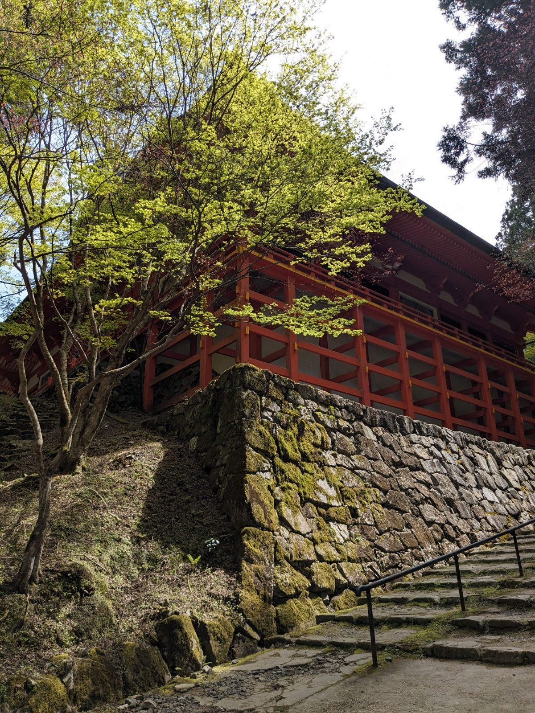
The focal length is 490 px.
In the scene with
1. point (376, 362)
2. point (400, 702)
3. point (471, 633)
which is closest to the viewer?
point (400, 702)

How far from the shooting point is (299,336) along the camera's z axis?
43.7ft

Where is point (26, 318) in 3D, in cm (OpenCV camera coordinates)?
(-534, -84, 1088)

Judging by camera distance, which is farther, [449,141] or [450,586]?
[449,141]

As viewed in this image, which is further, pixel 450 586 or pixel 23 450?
pixel 23 450

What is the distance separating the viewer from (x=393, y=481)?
953cm

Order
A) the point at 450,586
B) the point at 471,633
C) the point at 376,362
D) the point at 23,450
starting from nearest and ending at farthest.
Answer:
the point at 471,633
the point at 450,586
the point at 23,450
the point at 376,362

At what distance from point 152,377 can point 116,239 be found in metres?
7.10

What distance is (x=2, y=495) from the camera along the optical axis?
271 inches

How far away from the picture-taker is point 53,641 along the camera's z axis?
4570 millimetres

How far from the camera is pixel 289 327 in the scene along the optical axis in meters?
8.47

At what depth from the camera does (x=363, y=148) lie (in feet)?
24.0

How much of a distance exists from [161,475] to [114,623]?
9.24 feet

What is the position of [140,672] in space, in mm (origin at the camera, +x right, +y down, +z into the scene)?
(-1213, 3025, 4699)

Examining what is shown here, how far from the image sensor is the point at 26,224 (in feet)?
17.2

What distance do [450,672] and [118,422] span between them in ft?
26.9

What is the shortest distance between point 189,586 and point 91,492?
2.00 m

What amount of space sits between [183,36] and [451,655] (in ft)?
25.2

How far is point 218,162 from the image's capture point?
635cm

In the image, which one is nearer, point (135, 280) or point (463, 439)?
point (135, 280)

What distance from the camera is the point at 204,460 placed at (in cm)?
810

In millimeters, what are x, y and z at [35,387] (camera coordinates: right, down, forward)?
(-9096, 1234, 19297)

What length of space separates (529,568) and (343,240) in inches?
304
